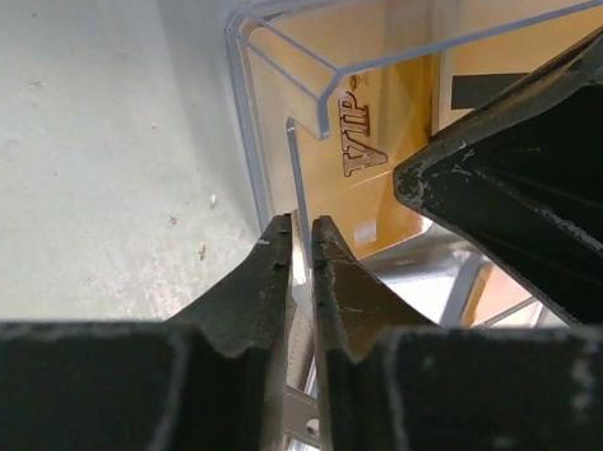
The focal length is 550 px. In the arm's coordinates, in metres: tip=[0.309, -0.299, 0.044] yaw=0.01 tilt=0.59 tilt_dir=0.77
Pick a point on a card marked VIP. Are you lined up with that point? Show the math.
Card marked VIP: pixel (376, 107)
Where the gripper would land: (256, 173)
Error right in the picture ≈ 0.030 m
Error up in the picture ≈ 0.025 m
Picture right, in the arm's axes = (cos(yaw), sin(yaw)) = (cos(0.01), sin(0.01)) = (1.000, 0.010)
Picture up, in the arm's axes = (-sin(yaw), cos(yaw)) = (-0.010, 1.000)
Move = error right · picture right + error up · picture up = 0.030 · (1.000, 0.010) + 0.025 · (-0.010, 1.000) = (0.030, 0.025) m
New position = tip + move = (0.309, -0.299) + (0.030, 0.025) = (0.339, -0.274) m
Length of the move = √(0.030² + 0.025²) = 0.039 m
Lined up (within 0.02 m)? 0.039 ≥ 0.02, so no
